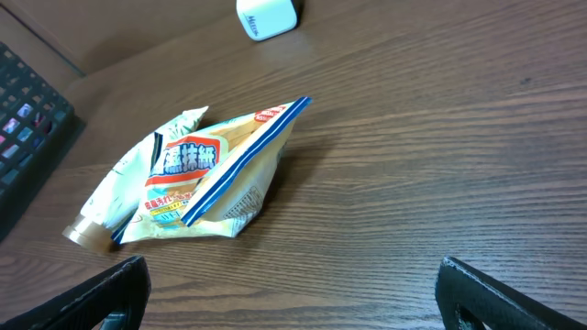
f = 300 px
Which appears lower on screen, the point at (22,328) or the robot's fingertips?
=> the point at (22,328)
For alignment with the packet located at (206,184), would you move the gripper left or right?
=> left
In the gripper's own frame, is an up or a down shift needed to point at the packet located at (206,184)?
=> down
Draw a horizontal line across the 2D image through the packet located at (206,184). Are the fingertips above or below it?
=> below
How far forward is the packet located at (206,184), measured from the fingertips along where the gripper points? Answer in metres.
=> 0.121 m
